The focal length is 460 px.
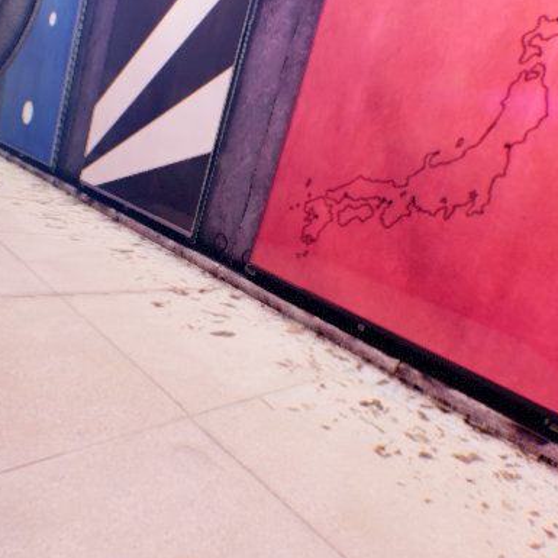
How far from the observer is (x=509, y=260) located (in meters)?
3.17

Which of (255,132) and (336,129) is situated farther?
(255,132)

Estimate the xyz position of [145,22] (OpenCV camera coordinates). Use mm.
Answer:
(-1693, -3251, 5477)

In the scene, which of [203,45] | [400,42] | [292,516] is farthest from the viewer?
[203,45]

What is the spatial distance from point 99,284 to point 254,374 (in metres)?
1.51

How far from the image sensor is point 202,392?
255 centimetres

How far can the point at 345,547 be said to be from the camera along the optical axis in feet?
6.07

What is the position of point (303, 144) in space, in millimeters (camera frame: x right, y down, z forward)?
(199, -1206, 4091)

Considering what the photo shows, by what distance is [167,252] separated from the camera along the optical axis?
5116mm

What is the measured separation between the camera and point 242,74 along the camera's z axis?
4.70 metres

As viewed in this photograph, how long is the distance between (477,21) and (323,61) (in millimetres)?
1205

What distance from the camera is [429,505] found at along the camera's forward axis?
2.28 m

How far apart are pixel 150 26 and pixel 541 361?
5.37 metres

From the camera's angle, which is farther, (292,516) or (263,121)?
(263,121)

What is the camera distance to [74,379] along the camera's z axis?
2.26 meters

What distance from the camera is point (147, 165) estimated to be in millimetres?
5478

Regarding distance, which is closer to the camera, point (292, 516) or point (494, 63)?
point (292, 516)

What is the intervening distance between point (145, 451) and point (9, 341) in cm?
106

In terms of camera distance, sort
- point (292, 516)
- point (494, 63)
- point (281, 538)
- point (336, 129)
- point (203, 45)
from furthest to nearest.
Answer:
point (203, 45), point (336, 129), point (494, 63), point (292, 516), point (281, 538)

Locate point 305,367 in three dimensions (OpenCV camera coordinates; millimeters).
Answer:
(157, 597, 3303)

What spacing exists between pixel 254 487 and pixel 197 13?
4.87 metres

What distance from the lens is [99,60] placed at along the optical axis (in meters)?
6.39

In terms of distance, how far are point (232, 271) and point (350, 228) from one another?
4.53 feet
